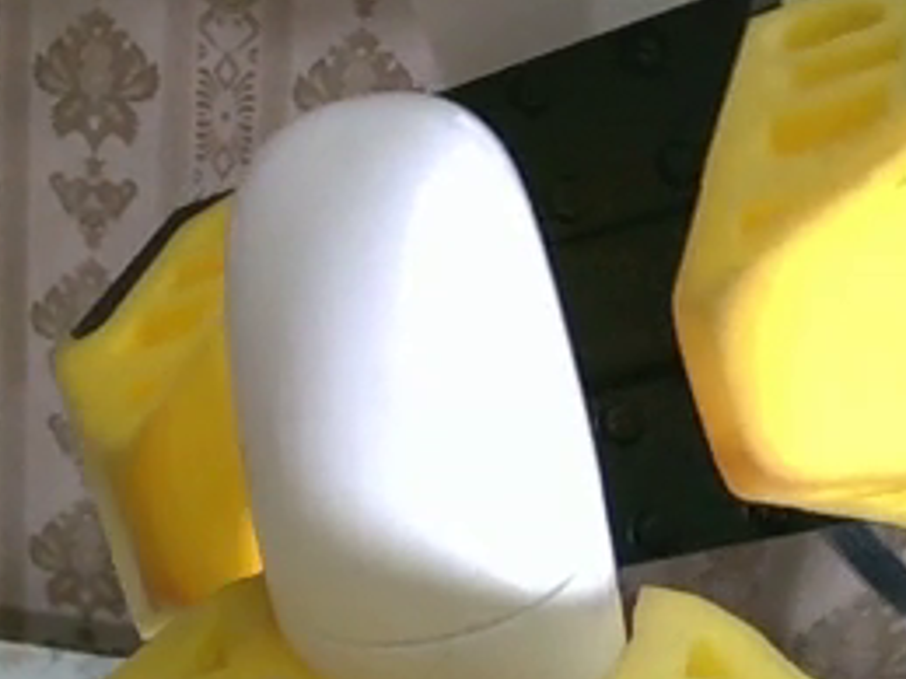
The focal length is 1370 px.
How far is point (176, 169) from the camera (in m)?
0.716
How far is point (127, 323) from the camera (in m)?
0.147
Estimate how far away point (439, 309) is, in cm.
7.6
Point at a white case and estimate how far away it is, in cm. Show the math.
Location: (414, 397)
Edges: (252, 494), (588, 426)
Apparent span = √((588 - 252)² + (494 - 426)²) = 343 px
True span ≈ 2.0 cm
Distance = focal length · true span / apparent span = 1370 · 2.0 / 343 = 8.0 cm
